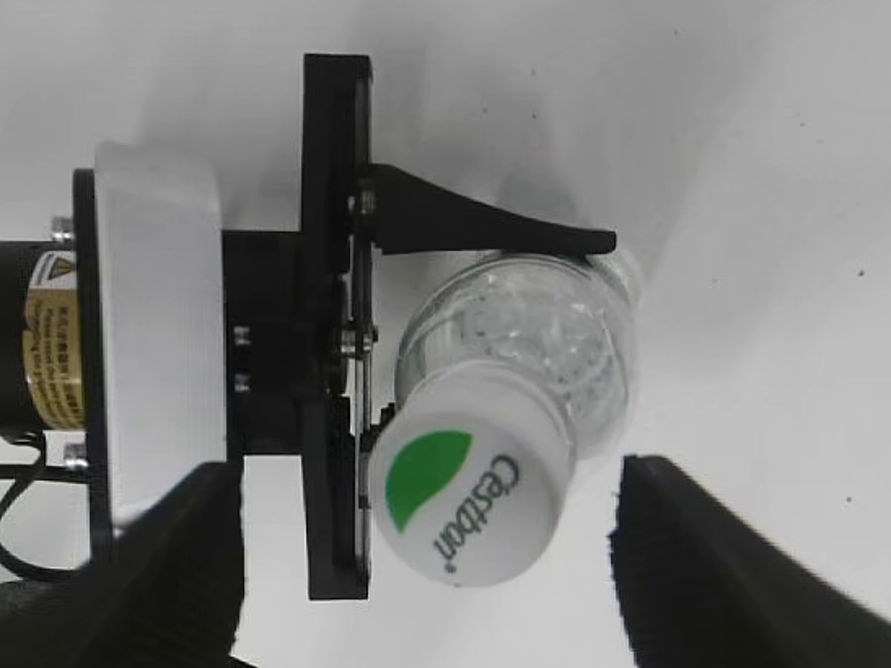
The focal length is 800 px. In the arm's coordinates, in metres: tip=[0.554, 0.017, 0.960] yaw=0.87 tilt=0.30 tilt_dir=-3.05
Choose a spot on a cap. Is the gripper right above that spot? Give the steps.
Cap: at (468, 487)
Spot straight below the gripper: (440, 500)
Error right in the picture ~ 0.005 m
Error up in the picture ~ 0.003 m
Picture right, in the arm's axes = (cos(yaw), sin(yaw)) = (cos(0.87), sin(0.87)) = (0.645, 0.764)
Picture up, in the arm's axes = (-sin(yaw), cos(yaw)) = (-0.764, 0.645)
Move = error right * picture right + error up * picture up = 0.005 * (0.645, 0.764) + 0.003 * (-0.764, 0.645) = (0.001, 0.006) m
New position = tip + move = (0.554, 0.017) + (0.001, 0.006) = (0.555, 0.023) m
Distance to move = sqrt(0.001**2 + 0.006**2) = 0.006 m
Lined up (within 0.02 m)? 0.006 < 0.02, so yes
